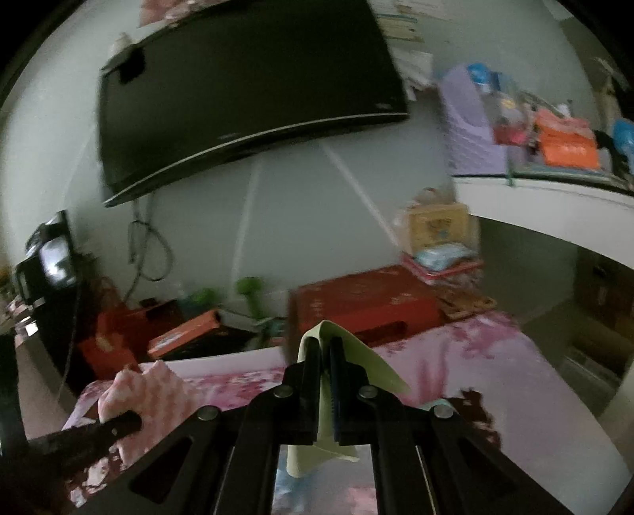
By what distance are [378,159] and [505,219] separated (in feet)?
1.31

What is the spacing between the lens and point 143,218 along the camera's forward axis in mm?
642

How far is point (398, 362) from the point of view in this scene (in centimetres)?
40.2

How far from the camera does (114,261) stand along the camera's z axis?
672mm

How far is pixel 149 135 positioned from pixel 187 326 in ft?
1.59

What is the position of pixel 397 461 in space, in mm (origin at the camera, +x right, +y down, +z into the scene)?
(19, 45, 46)

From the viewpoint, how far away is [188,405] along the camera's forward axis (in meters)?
0.19

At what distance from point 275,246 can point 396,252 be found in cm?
38.0

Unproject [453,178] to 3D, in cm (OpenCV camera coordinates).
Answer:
(41.0, -31.5, 62.9)

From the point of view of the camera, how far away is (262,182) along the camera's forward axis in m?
0.65

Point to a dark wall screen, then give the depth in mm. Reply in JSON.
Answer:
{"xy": [254, 91], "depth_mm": 419}

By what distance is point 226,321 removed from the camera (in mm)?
484

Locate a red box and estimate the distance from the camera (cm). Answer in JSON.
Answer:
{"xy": [365, 305], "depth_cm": 55.3}

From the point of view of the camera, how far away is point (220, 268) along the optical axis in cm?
72.8

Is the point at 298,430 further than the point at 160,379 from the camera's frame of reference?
No

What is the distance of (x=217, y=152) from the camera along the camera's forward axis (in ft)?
1.56

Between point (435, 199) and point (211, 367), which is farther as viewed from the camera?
point (435, 199)

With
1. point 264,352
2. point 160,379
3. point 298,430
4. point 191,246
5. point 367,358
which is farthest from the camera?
point 191,246

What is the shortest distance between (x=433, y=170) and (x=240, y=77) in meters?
0.62
